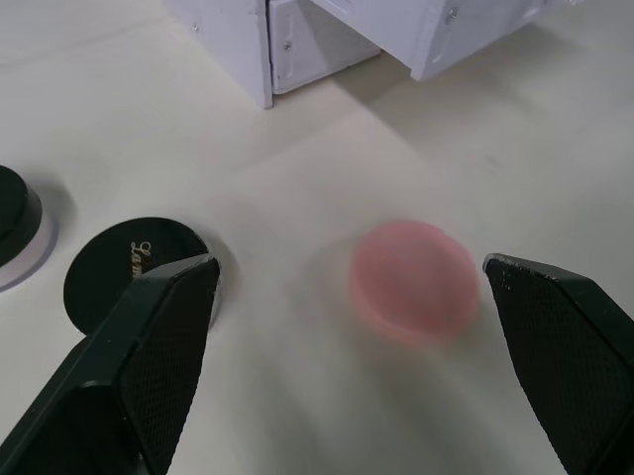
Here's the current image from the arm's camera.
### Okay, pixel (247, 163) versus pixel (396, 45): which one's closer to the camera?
Pixel (396, 45).

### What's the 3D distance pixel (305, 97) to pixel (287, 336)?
153 millimeters.

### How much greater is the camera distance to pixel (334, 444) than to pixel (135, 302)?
66 millimeters.

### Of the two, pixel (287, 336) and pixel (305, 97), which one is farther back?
Pixel (305, 97).

